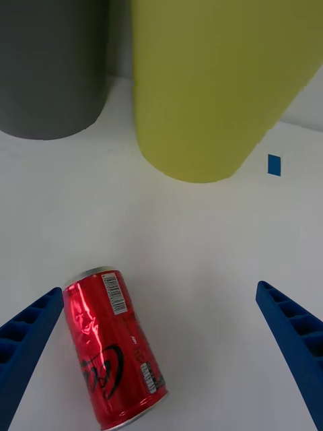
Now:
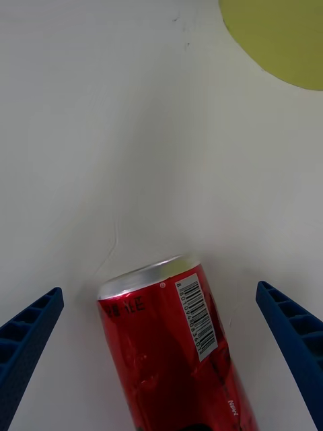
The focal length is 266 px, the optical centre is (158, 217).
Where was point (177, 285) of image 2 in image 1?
[102, 276]
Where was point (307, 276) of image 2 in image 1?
[197, 287]
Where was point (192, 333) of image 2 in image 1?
[111, 300]
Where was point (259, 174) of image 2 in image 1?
[163, 229]
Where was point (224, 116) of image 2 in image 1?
[141, 198]
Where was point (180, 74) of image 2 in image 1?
[115, 177]
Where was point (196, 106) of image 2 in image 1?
[124, 194]
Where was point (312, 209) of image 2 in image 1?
[197, 247]
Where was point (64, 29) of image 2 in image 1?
[47, 156]
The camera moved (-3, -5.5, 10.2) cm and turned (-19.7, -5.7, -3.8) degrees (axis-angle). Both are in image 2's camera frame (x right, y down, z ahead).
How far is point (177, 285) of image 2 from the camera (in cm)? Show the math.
In image 1: (102, 276)
Lens distortion: small
With the camera's turn undone = (102, 276) rotated by (19.7, 5.7, 3.8) degrees = (129, 180)
Shift in y = 180 - 285 = -105 px
Pixels from centre = 180 - 217 = -37 px
Depth = (focal length * move down - pixels from centre * move ahead) / shift = (266 * (-5.5) - (-37) * 10.2) / (-105) = (-1463 - (-377.4)) / (-105) = -1085.6 / (-105) = 10.3 cm
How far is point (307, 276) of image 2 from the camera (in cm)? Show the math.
In image 1: (197, 287)
Lens distortion: small
With the camera's turn undone = (197, 287) rotated by (19.7, 5.7, 3.8) degrees = (221, 198)
Shift in x = 221 - 307 = -86 px
Pixels from centre = 221 - 158 = 63 px
Depth = (focal length * move right - pixels from centre * move ahead) / shift = (266 * (-3) - 63 * 10.2) / (-86) = (-798 - 642.6) / (-86) = -1440.6 / (-86) = 16.8 cm
